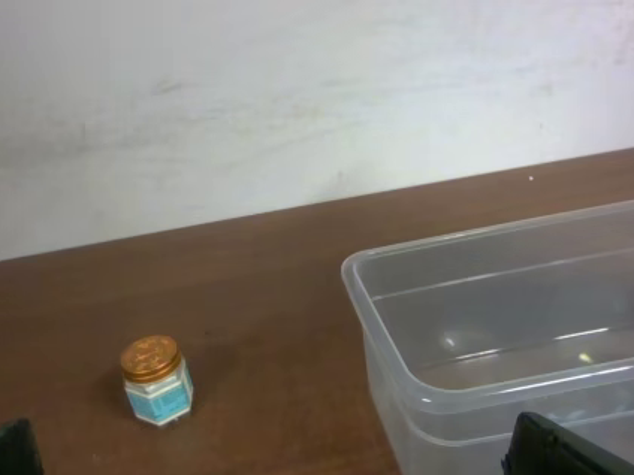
The distance from the fingertips to the container located at 543,315 is 30.6 centimetres.
The left/right displacement of the jar located at 159,387 relative to the tool tip is 7.7 centimetres left.
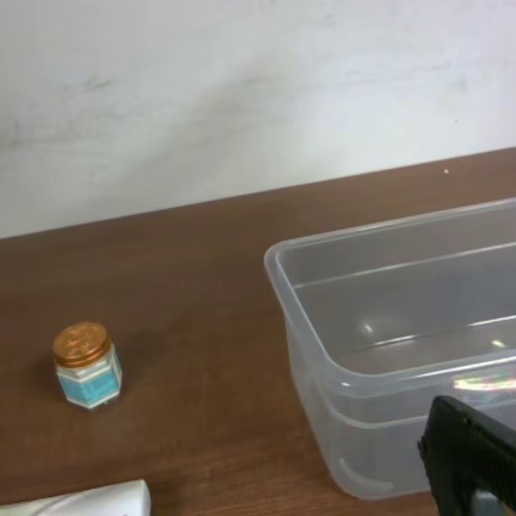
The distance from the fingertips to the container located at 457,303 is 30.6 centimetres.
The left/right displacement of the jar located at 89,371 relative to the tool tip is 7.7 centimetres left.
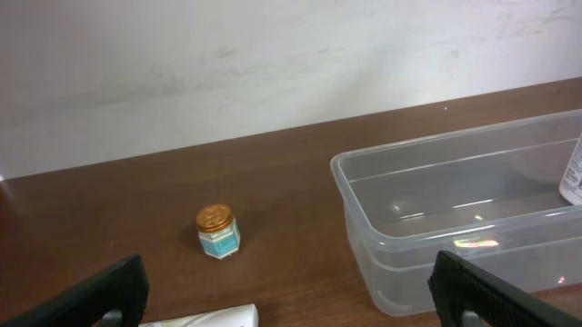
The distance from the fingertips to the container located at 453,192 is 30.6 centimetres.
The left/right displacement of the jar located at 219,234 relative to the tool tip is 7.7 centimetres left.
